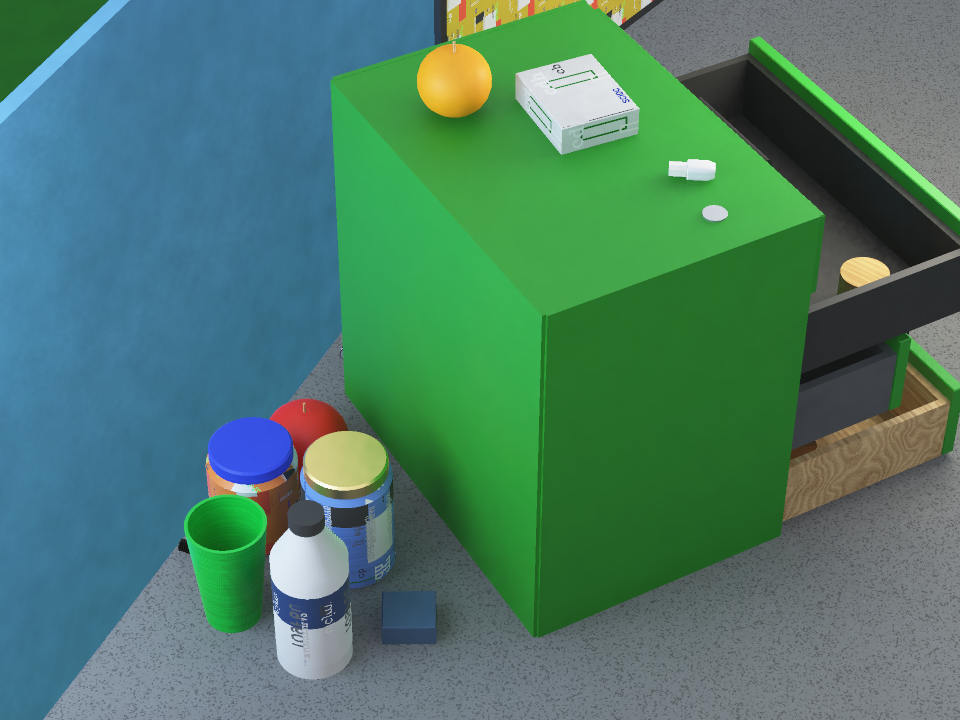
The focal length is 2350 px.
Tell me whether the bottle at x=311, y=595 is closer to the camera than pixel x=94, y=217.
yes
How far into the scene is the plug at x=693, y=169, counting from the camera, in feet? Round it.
6
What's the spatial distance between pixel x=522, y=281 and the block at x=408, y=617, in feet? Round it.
1
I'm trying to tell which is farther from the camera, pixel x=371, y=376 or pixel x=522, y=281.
pixel x=371, y=376
